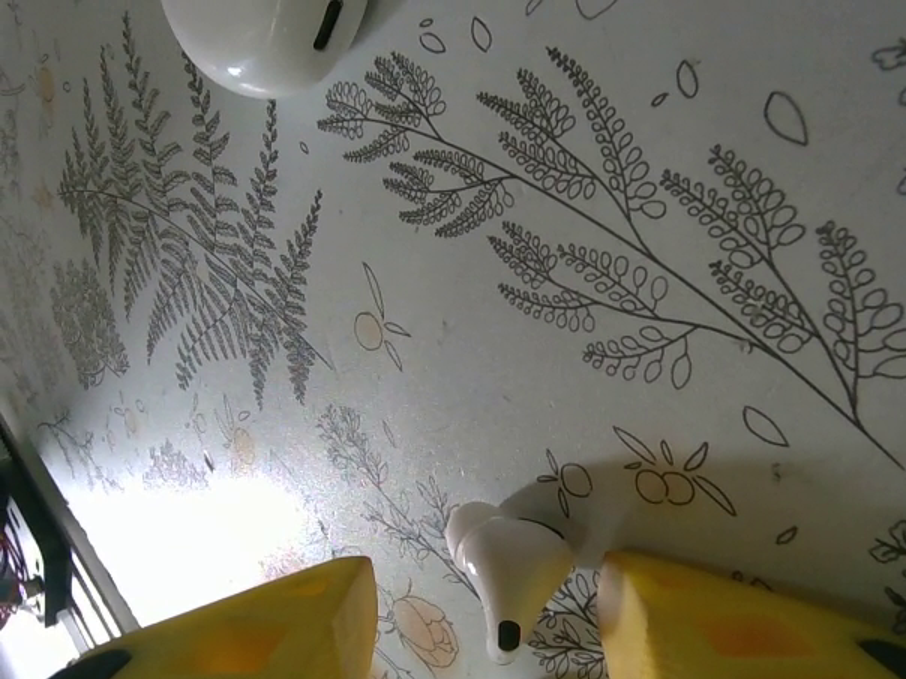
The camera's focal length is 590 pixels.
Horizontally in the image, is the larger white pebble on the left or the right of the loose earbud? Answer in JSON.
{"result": "left"}
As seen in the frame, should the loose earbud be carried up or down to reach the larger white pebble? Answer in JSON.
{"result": "up"}
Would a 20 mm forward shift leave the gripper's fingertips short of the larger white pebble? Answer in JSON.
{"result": true}
